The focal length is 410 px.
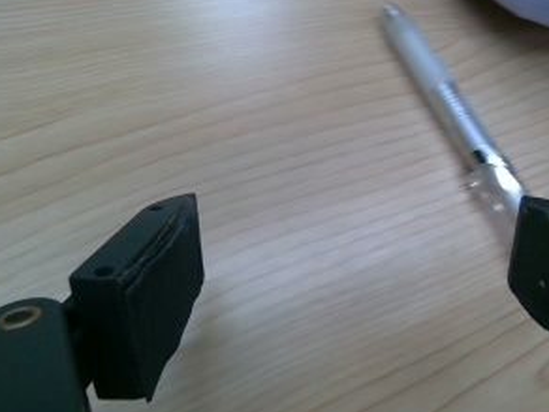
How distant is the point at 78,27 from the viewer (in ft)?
0.552

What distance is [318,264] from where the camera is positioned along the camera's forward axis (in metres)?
0.124

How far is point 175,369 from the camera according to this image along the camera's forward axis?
110 millimetres

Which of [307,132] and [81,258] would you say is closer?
[81,258]

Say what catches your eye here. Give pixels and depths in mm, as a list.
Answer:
- pen [454,108]: 148 mm

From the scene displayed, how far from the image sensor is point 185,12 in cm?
17.6

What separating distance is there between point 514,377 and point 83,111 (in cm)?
16.2

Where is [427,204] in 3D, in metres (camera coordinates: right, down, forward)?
(0.052, -0.001, 0.135)

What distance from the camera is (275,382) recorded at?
10.8 cm

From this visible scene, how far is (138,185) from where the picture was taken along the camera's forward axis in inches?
5.33

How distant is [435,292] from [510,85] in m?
0.102

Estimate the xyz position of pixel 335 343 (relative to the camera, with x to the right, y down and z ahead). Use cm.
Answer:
(1.7, 3.9, 11.3)

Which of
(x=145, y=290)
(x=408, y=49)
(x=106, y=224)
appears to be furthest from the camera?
(x=408, y=49)

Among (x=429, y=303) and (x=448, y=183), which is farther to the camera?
(x=448, y=183)

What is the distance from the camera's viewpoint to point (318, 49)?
0.168 meters

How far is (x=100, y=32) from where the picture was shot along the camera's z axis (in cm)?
16.7

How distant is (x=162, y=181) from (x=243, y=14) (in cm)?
8.7
